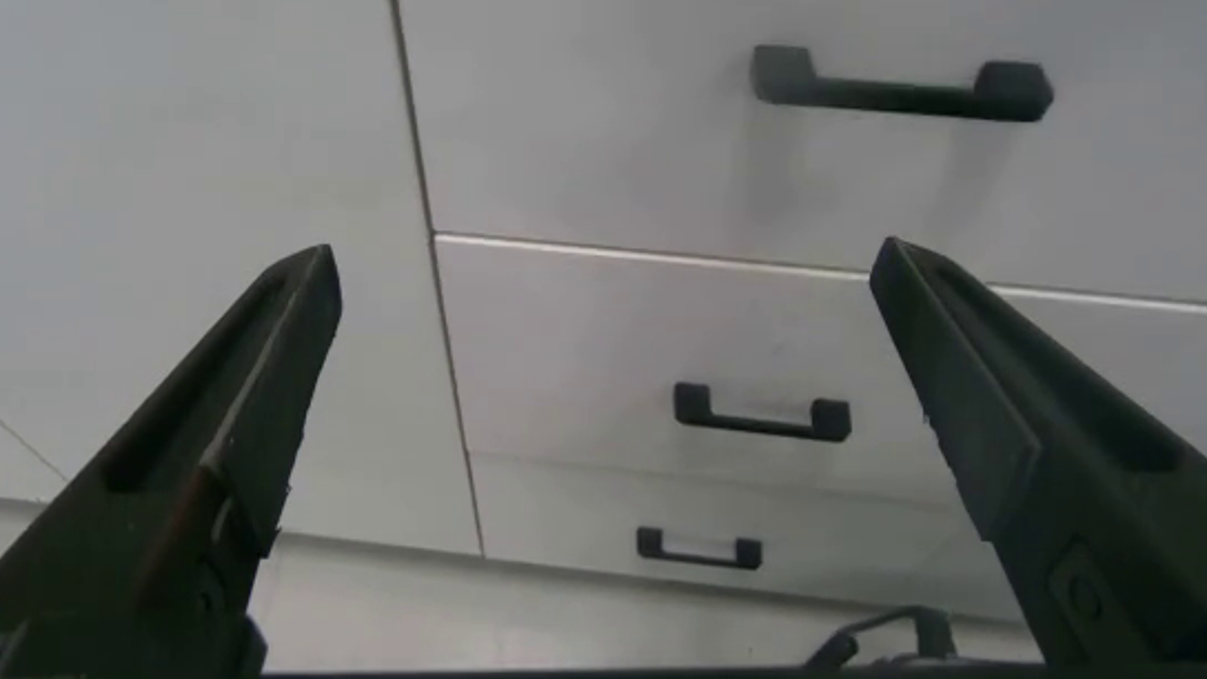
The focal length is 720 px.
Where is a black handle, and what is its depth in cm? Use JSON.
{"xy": [1010, 98], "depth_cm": 24.1}
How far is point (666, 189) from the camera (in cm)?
30.2
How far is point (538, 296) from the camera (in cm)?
36.5
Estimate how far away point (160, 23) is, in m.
0.258
